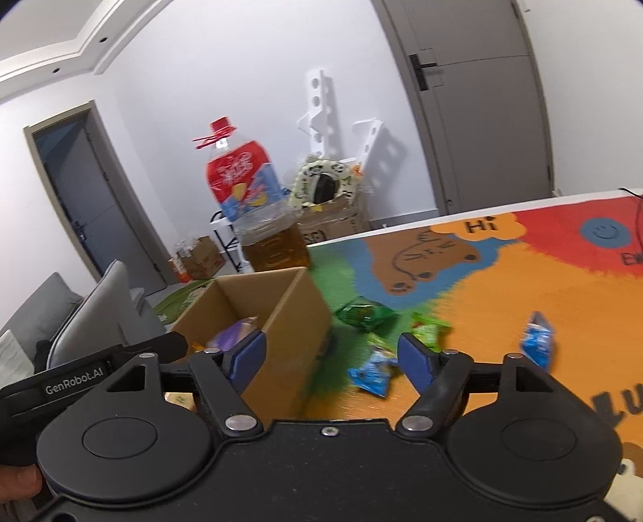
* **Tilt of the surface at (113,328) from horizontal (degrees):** 68°
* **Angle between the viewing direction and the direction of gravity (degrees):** 62°
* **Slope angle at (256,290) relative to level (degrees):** 87°
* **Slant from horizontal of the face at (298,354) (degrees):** 85°
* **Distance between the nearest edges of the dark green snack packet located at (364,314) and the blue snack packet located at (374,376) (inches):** 1.2 in
